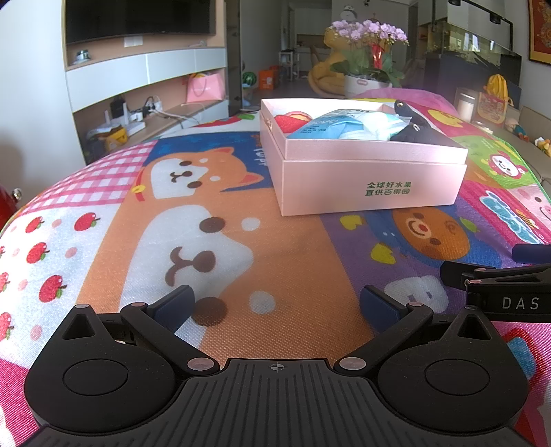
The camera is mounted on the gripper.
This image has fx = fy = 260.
**Give the pixel coordinates of a cartoon-printed mat.**
(241, 261)

**Point to a blue-and-white packet.**
(344, 126)

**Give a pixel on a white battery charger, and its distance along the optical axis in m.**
not in frame

